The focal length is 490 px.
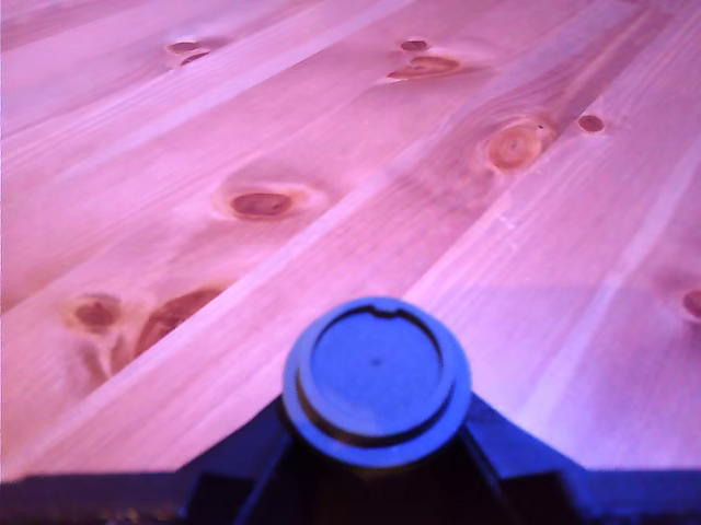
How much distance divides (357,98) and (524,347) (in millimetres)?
152

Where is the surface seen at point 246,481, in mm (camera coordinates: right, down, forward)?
(-15, 30, 70)

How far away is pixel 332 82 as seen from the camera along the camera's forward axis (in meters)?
0.254

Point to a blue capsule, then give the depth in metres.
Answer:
[377, 378], 0.090 metres

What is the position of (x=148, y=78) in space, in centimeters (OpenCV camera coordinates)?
(-10.7, -9.9, 26.0)

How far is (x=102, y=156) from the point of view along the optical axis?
0.699 feet

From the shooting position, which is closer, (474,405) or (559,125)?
(474,405)

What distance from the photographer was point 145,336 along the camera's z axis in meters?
0.149

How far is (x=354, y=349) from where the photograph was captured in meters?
0.094

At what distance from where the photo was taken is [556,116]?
22.7cm

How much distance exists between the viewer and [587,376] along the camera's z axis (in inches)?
5.41

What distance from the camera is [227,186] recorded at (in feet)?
0.650

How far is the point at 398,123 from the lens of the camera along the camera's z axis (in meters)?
0.227

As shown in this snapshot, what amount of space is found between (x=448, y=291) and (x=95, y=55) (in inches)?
9.81

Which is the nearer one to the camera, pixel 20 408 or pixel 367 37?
pixel 20 408

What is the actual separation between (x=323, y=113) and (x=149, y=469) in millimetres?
170

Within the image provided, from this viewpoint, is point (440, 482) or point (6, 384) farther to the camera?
point (6, 384)

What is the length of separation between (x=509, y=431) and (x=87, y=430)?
4.20 inches
